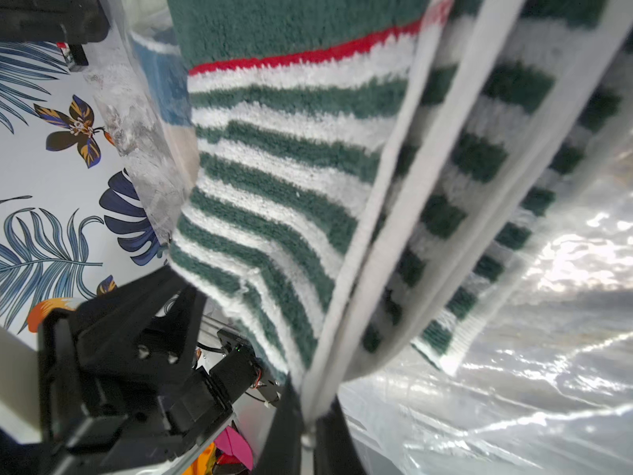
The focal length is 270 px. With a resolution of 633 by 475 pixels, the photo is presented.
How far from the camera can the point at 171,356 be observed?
0.169 m

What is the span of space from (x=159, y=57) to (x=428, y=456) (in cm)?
38.2

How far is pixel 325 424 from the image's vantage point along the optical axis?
69 mm

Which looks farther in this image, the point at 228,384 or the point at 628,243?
the point at 228,384

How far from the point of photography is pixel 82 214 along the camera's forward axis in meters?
0.561

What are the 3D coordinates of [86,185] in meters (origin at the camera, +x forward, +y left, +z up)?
(0.565, 0.494, 0.103)

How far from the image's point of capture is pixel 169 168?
39.7cm

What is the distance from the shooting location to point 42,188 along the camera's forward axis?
520 millimetres

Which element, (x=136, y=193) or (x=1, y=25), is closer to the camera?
(x=1, y=25)

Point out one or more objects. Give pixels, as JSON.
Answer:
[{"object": "striped towel", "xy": [415, 247]}]

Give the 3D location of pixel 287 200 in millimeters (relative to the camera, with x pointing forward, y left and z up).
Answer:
(108, 12, 14)

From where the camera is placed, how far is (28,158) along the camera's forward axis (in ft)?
1.664

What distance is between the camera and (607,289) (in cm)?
12.9

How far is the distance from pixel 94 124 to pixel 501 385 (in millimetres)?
792

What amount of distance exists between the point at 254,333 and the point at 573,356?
0.174 m

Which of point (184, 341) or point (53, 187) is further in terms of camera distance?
point (53, 187)

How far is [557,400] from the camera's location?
162 mm

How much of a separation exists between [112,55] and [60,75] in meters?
0.282
